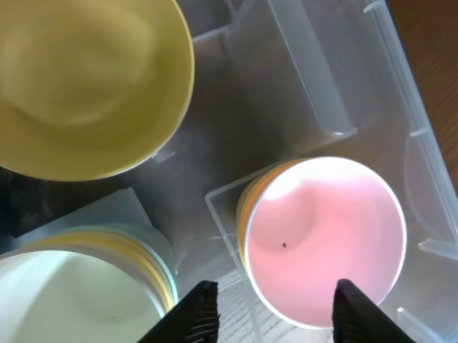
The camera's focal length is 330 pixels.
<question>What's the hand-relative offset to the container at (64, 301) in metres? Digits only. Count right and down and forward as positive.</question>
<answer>-0.107, 0.062, 0.056</answer>
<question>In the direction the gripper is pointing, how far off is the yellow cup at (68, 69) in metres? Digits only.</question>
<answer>0.144</answer>
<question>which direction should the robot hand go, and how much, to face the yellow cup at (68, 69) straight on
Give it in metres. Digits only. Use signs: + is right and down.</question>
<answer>-0.125, -0.045</answer>
